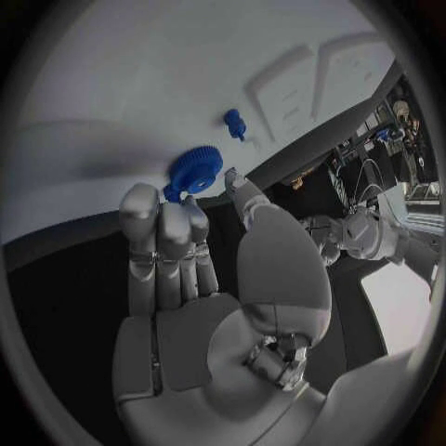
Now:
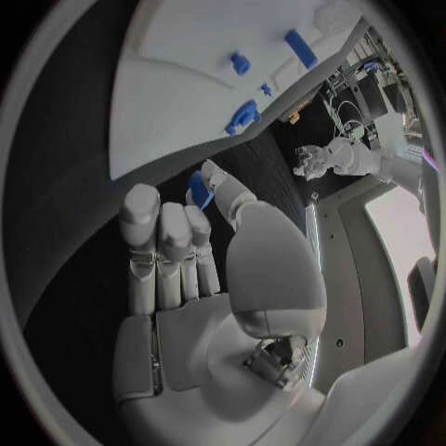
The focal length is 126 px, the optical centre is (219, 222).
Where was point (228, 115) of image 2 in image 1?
[151, 172]
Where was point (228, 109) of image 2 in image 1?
[136, 160]
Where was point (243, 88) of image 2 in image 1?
[150, 109]
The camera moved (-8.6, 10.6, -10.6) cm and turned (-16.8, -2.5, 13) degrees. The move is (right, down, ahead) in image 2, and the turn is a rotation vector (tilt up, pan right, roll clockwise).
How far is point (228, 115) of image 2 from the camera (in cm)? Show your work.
Same point in image 1: (151, 172)
Lens distortion: too large to triangulate
Depth ≈ 20.0 cm
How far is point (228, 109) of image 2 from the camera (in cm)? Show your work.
Same point in image 1: (136, 160)
Lens distortion: too large to triangulate
Depth ≈ 17.8 cm
